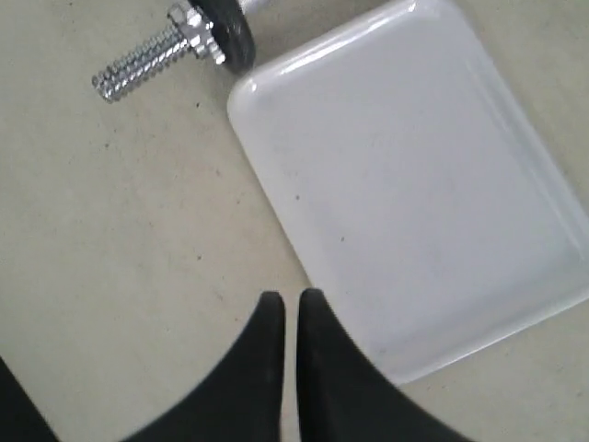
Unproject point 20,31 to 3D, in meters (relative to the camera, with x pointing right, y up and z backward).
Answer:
(-0.236, 0.147, -0.397)

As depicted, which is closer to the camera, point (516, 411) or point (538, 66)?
point (516, 411)

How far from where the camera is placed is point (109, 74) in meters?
0.331

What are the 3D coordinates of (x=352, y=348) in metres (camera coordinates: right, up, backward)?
(0.011, -0.028, -0.087)

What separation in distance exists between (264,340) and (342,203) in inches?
10.54

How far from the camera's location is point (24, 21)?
1.306 ft

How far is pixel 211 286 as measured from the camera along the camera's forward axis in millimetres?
356

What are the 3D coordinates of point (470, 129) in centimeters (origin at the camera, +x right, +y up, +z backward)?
(13.6, 5.5, -35.0)

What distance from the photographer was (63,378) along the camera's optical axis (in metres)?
0.359

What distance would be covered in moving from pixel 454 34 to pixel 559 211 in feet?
0.512

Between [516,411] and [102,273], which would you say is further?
[102,273]

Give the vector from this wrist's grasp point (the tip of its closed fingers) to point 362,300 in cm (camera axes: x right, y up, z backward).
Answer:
(5.3, -4.3, -22.2)

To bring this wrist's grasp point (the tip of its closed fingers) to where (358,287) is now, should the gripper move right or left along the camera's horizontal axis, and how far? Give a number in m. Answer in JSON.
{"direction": "right", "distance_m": 0.050}

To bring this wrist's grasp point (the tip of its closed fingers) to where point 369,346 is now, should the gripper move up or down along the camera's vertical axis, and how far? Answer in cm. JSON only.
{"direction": "down", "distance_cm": 7.6}

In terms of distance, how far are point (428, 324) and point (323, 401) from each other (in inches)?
11.37

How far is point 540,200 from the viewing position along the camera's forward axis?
33.9cm

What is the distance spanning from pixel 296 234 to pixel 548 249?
0.185 meters

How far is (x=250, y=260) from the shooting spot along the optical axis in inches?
13.99

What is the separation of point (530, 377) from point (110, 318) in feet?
1.037

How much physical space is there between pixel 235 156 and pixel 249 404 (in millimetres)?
309

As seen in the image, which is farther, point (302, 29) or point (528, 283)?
point (302, 29)

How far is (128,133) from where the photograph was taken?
1.239 ft

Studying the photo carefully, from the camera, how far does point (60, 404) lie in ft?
1.170

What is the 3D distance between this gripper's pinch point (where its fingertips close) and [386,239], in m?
0.237

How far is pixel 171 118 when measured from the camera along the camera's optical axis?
1.233 ft
